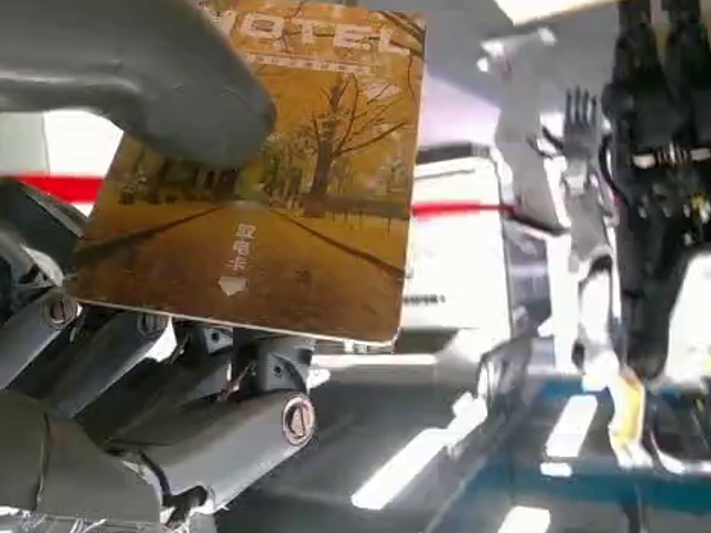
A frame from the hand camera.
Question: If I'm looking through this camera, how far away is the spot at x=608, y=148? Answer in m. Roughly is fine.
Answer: 2.00 m

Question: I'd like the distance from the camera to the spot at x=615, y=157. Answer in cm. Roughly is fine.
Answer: 200 cm

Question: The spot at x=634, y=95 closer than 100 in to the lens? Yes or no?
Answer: Yes

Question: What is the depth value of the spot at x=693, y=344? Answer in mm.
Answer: 1926 mm

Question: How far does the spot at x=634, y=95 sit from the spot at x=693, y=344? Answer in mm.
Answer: 709 mm

